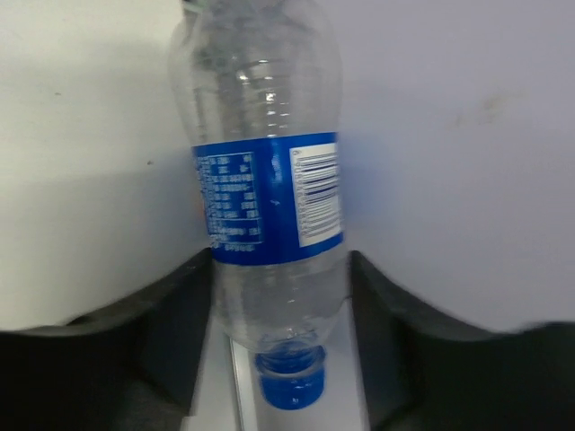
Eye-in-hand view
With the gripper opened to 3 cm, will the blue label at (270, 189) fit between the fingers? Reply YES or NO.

NO

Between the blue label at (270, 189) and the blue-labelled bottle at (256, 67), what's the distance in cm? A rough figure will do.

around 4 cm

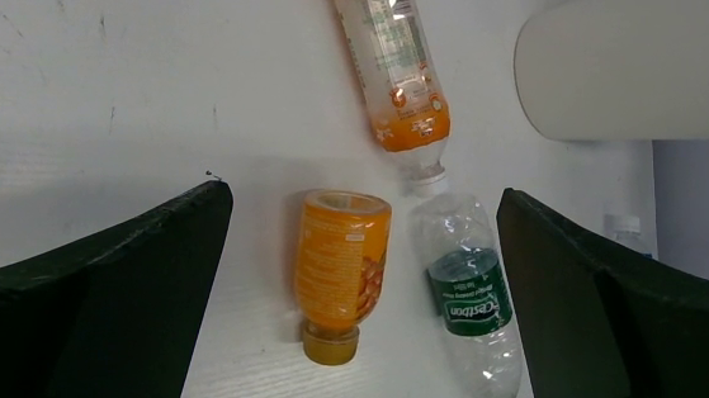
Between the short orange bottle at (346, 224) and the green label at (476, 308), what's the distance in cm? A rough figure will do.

around 17 cm

